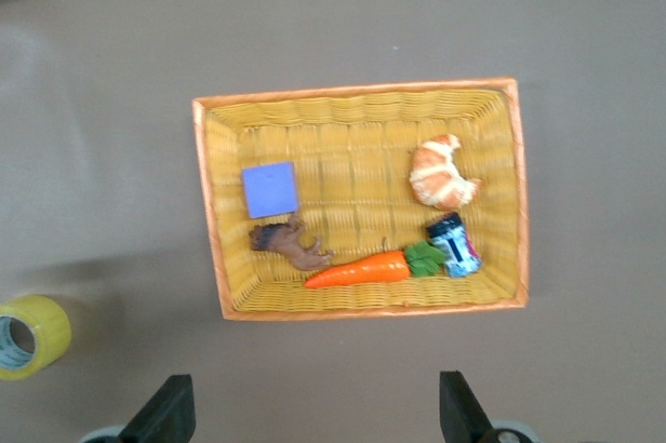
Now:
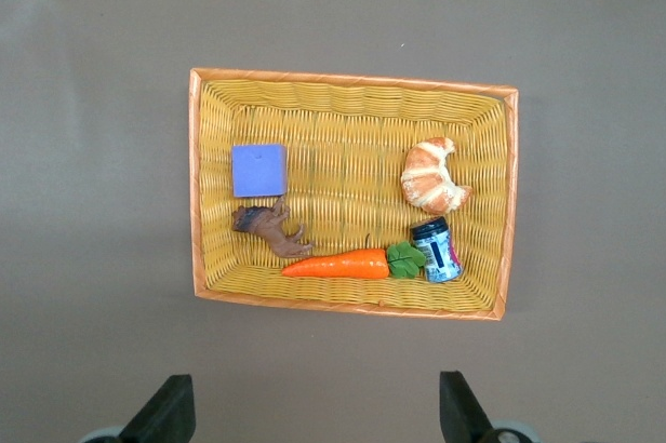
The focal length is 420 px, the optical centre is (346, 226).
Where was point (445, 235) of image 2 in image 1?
[461, 229]
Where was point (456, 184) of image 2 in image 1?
[465, 178]
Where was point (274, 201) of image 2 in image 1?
[288, 217]
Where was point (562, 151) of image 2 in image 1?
[566, 133]
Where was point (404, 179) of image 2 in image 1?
[414, 180]
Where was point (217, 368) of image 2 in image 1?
[253, 385]
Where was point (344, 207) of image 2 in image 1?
[357, 215]
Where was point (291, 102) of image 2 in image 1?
[293, 118]
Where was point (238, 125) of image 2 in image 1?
[244, 147]
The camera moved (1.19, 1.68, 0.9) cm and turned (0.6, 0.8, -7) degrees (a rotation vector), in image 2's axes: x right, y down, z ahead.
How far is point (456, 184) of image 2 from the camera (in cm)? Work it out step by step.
Match in image 1: (465, 178)
Lens distortion: small
Corrected for the turn = (465, 178) rotated by (-0.6, -0.8, 7) degrees = (463, 197)
Shift in y = 197 − 184 = 13 px
Pixels from centre = 197 − 226 = -29 px
Depth = (focal length × move down − pixels from centre × move ahead) ÷ shift = (420 × 1.68 − (-29) × 0.9) ÷ 13 = (705.6 − (-26.1)) ÷ 13 = 731.7 ÷ 13 = 56.3 cm
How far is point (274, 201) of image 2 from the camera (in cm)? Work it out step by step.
Match in image 1: (288, 217)
Lens distortion: small
Corrected for the turn = (288, 217) rotated by (-0.6, -0.8, 7) degrees = (283, 214)
Shift in y = 214 − 201 = 13 px
Pixels from centre = 214 − 226 = -12 px
Depth = (focal length × move down − pixels from centre × move ahead) ÷ shift = (420 × 1.68 − (-12) × 0.9) ÷ 13 = (705.6 − (-10.8)) ÷ 13 = 716.4 ÷ 13 = 55.1 cm
